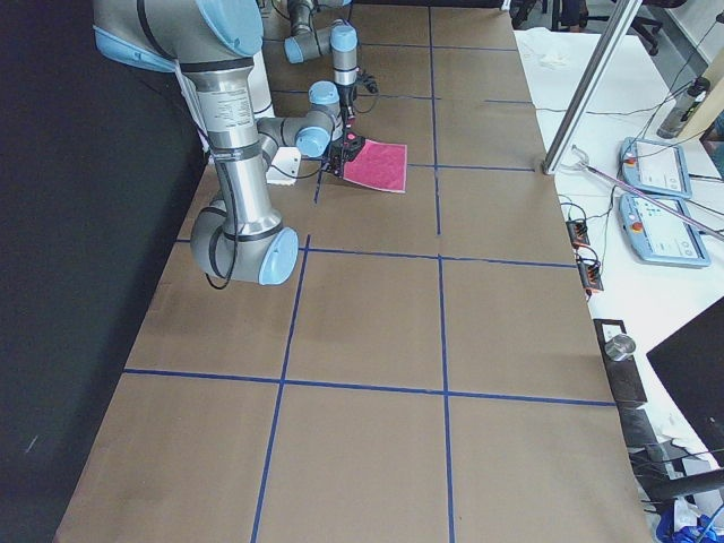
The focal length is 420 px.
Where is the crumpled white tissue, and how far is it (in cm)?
(551, 60), 203.8 cm
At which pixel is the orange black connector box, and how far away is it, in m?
(577, 230), 1.378 m
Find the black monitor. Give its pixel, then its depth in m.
(688, 364), 0.890 m
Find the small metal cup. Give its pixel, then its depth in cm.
(619, 347), 107.9 cm
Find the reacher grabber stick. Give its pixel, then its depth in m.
(584, 164), 1.594 m
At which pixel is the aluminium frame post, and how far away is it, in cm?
(618, 17), 102.1 cm
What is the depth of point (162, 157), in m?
1.328
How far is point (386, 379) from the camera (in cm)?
102.6
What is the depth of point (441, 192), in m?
1.393
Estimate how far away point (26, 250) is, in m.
0.805
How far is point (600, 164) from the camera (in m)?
1.611
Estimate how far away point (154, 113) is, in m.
1.255
